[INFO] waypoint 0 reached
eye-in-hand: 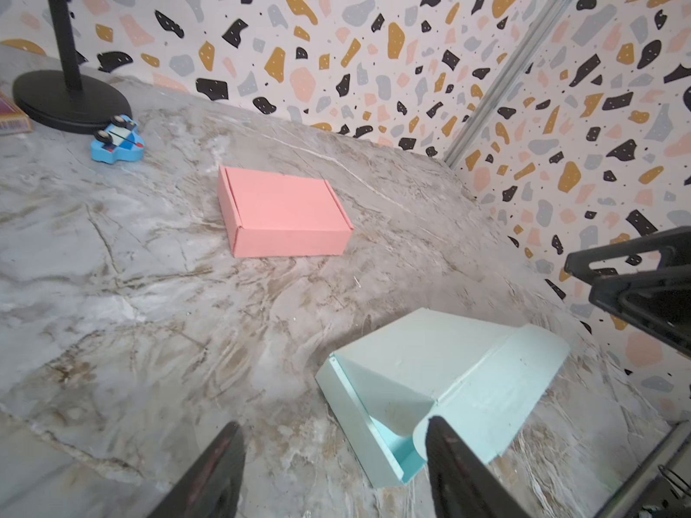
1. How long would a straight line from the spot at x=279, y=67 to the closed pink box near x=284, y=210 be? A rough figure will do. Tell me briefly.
My estimate is 37 centimeters.
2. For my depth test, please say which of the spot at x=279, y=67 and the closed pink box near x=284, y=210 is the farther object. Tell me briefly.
The spot at x=279, y=67 sits farther back.
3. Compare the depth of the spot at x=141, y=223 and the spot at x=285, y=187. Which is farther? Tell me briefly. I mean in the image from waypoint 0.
The farther one is the spot at x=285, y=187.
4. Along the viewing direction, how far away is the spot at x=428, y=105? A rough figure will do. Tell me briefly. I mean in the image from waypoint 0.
77 centimeters, roughly.
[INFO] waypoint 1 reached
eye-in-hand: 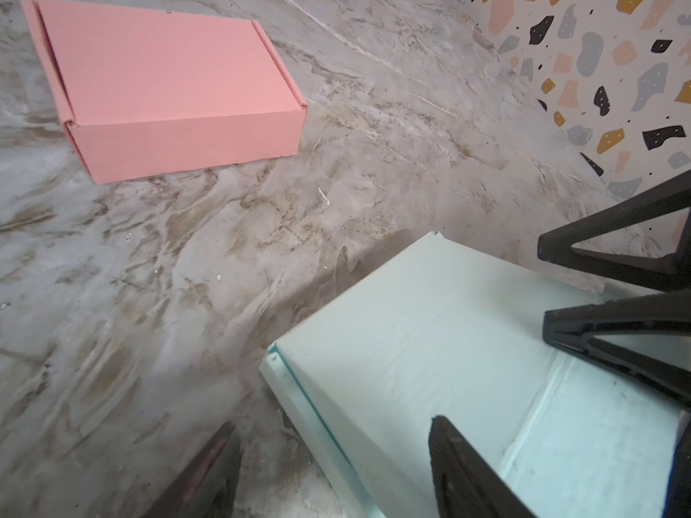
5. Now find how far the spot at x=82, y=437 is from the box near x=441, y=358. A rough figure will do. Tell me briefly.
~17 centimeters
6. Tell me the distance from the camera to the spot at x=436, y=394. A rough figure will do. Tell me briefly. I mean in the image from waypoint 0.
It's 19 centimeters away.
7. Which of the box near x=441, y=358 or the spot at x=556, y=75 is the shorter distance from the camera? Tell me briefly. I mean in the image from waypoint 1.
Pretty sure it's the box near x=441, y=358.
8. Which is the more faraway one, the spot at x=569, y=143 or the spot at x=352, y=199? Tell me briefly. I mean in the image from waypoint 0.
Farther: the spot at x=569, y=143
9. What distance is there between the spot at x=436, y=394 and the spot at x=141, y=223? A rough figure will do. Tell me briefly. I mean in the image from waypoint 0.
Just about 32 centimeters.
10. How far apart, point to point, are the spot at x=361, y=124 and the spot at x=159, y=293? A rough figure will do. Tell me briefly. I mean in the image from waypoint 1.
That's roughly 25 centimeters.
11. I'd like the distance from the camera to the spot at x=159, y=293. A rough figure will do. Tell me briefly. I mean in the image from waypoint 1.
It's 17 centimeters away.
